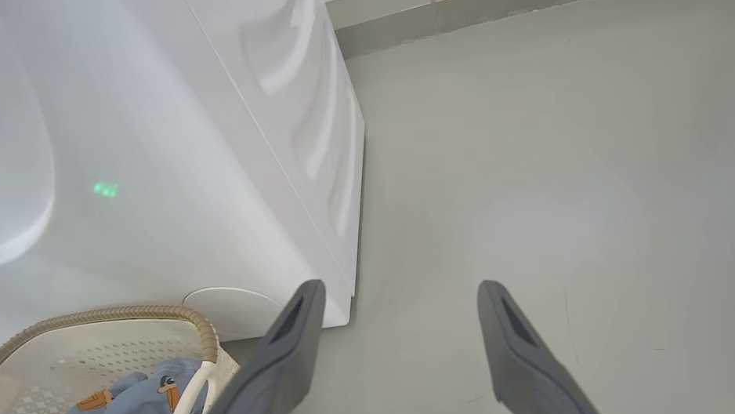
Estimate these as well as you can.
As seen in the photo, which lies farther from the camera: the washing machine at (200,143) or point (619,239)? Tell me briefly. -> Point (619,239).
As seen in the photo, which lies farther from the camera: point (638,255) or point (433,99)? Tell me briefly. -> Point (433,99).
As seen in the photo, which lies farther from the camera: point (374,295) or point (559,390)? Tell me briefly. -> Point (374,295).
